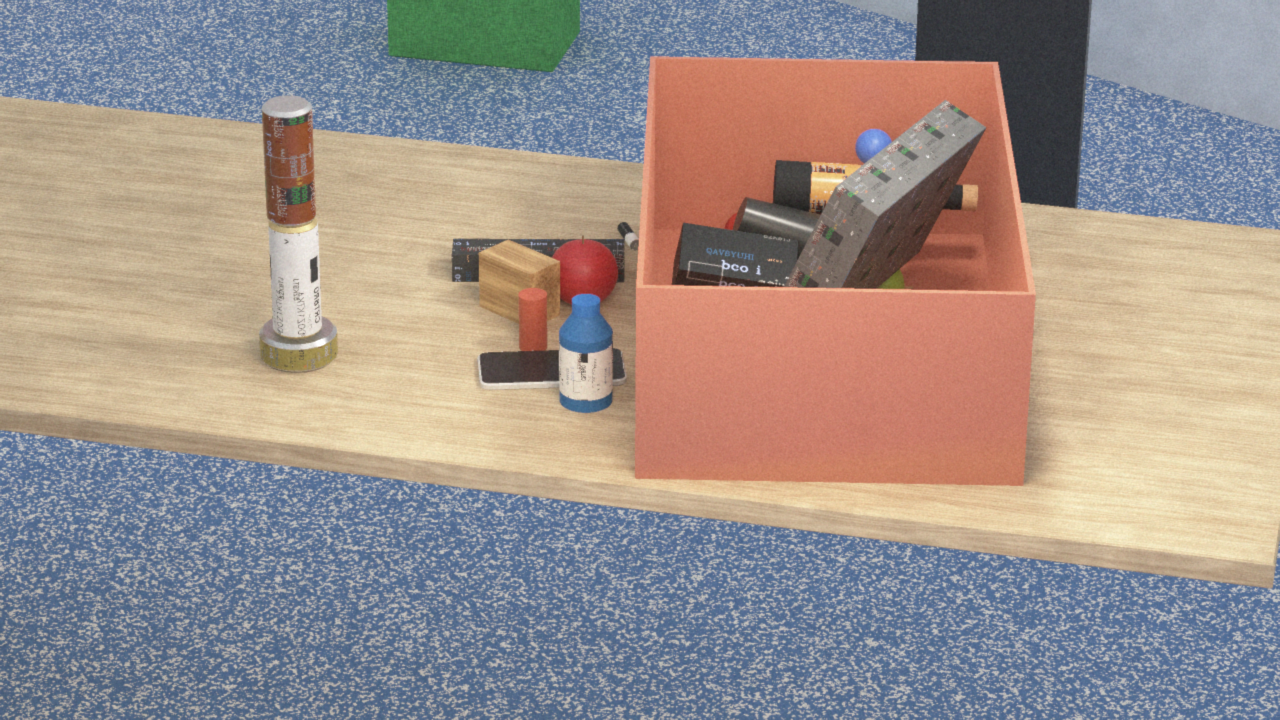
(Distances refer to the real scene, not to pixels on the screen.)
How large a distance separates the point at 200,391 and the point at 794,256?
0.67 meters

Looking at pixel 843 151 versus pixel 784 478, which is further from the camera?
pixel 843 151

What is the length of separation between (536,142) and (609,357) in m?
2.54

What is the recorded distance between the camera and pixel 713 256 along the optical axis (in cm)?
390.2

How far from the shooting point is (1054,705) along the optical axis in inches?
184.06

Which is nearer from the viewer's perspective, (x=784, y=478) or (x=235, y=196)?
(x=784, y=478)

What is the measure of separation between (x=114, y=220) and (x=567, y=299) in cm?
59.0

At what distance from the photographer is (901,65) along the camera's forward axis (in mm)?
4075

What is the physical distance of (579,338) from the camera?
3744mm

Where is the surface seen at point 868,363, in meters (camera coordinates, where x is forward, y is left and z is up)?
(3.586, -0.231, -0.004)

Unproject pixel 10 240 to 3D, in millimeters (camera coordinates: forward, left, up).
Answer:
(4147, 737, 140)

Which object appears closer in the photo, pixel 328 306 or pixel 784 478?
pixel 784 478

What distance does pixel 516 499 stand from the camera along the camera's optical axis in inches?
202.73

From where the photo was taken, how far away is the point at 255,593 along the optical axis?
4913mm

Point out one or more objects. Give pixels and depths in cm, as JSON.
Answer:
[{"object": "ball", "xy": [871, 144], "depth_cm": 403.1}, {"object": "can", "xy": [298, 349], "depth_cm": 384.0}]

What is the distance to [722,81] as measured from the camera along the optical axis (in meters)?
4.09

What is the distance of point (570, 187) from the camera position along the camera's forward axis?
4.29 metres

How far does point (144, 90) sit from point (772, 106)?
8.529ft
